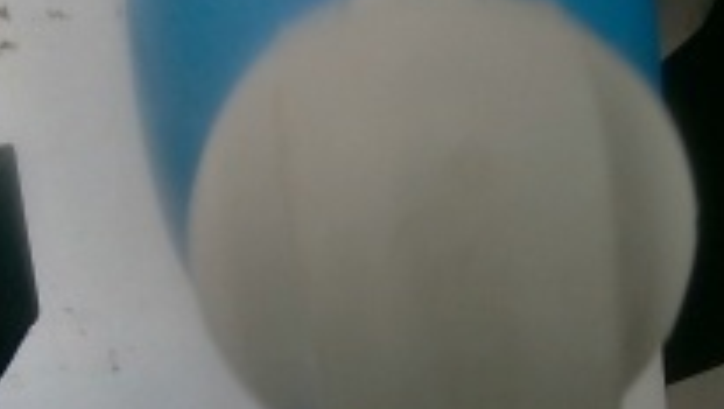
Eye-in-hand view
the spot at pixel 683,340 distance from viewpoint ... 456 millimeters.
true distance the spot at pixel 718,43 to the spot at pixel 697,85 ... 27 millimeters.
nearer to lens (the spot at pixel 557,131 / the spot at pixel 697,85) ... The spot at pixel 557,131.
